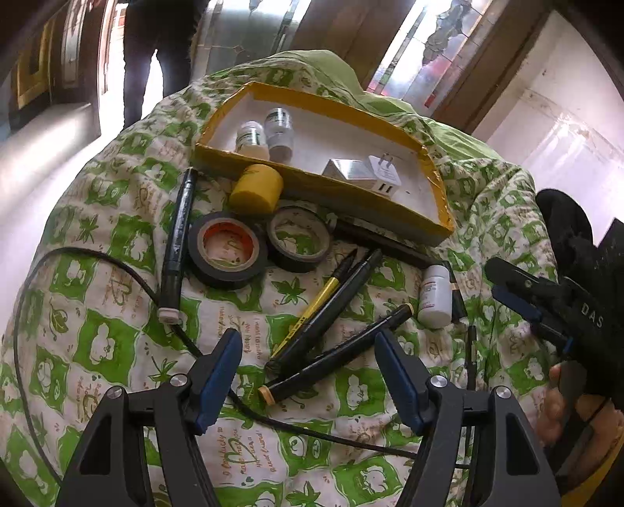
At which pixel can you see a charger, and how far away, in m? (384,179), 0.261 m
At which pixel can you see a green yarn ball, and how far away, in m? I can't spot any green yarn ball.
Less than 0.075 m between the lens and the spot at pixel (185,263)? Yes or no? no
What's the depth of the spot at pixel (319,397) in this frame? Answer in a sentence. The depth is 0.148 m.
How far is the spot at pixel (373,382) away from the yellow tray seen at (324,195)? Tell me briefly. About 0.169 m.
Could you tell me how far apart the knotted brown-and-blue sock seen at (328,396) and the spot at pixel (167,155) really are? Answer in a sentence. I don't see the knotted brown-and-blue sock anywhere in the frame.
